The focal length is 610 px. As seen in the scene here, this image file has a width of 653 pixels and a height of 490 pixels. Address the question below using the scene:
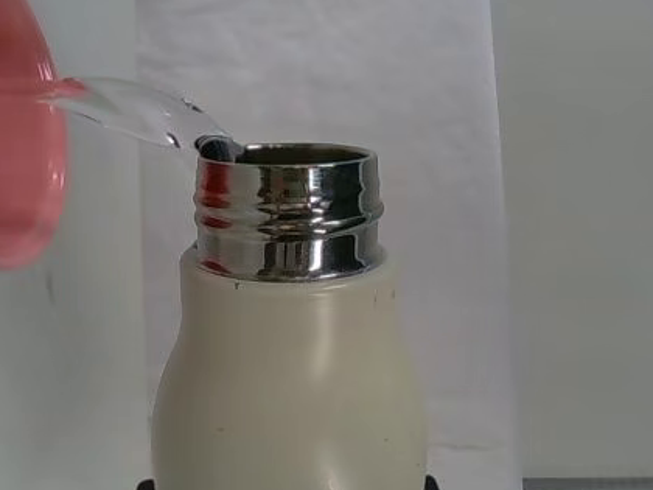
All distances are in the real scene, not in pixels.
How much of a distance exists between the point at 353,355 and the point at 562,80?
81.2 cm

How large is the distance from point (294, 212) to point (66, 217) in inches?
10.37

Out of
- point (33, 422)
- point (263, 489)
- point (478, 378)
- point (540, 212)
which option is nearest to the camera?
point (263, 489)

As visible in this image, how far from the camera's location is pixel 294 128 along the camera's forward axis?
56.6cm

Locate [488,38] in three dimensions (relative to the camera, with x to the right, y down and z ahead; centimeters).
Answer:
(14.3, -18.3, 57.9)

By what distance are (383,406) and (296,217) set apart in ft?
0.155

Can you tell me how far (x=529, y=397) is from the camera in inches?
30.46

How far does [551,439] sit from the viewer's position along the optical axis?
2.508ft

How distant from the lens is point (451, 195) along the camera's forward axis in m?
0.557

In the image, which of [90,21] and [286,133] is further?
[286,133]

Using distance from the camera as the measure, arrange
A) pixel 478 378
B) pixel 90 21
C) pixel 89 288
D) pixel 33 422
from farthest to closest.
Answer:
pixel 478 378, pixel 90 21, pixel 89 288, pixel 33 422

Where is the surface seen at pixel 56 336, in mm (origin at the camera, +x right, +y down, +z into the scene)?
(-147, 50, 319)

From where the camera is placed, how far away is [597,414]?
0.771 m

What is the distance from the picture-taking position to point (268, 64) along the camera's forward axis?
574 mm

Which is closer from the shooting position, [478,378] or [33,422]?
[33,422]

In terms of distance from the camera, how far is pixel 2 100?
0.496 feet

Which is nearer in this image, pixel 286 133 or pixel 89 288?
pixel 89 288

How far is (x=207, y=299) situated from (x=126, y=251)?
340mm

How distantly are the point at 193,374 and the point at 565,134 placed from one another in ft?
2.622

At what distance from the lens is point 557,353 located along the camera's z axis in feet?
2.578

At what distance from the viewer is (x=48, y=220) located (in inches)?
5.83

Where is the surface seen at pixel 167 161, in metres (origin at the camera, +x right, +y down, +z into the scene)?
(-0.147, -0.077, 0.563)

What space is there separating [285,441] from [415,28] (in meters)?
0.516
